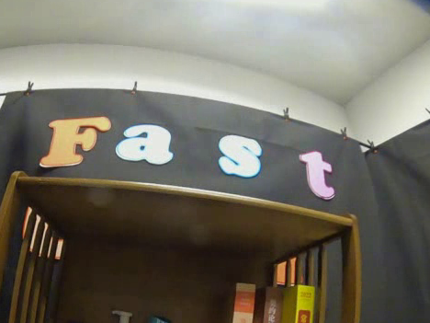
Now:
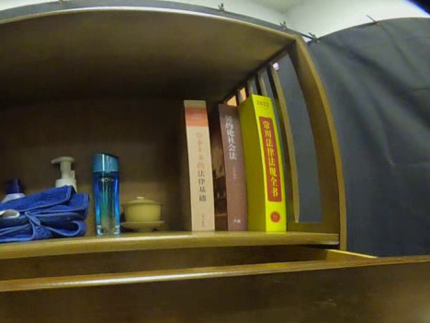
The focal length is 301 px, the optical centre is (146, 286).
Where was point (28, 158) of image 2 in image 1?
[91, 297]
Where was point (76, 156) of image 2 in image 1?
[134, 310]
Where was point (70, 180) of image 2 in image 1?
out of view
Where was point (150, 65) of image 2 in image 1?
[214, 237]
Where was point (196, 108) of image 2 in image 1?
[246, 292]
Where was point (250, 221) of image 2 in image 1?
out of view
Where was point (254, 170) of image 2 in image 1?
out of view
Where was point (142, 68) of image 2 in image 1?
[207, 238]
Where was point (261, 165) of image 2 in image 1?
out of view
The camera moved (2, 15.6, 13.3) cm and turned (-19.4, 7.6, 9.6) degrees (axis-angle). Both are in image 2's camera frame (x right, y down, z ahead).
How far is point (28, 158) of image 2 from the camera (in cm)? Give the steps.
Match in image 1: (91, 297)
Lens distortion: too large to triangulate
Depth by eye ≈ 59.2 cm
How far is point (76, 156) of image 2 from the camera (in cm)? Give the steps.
Match in image 1: (134, 310)
Lens distortion: too large to triangulate
Depth by eye ≈ 61.0 cm
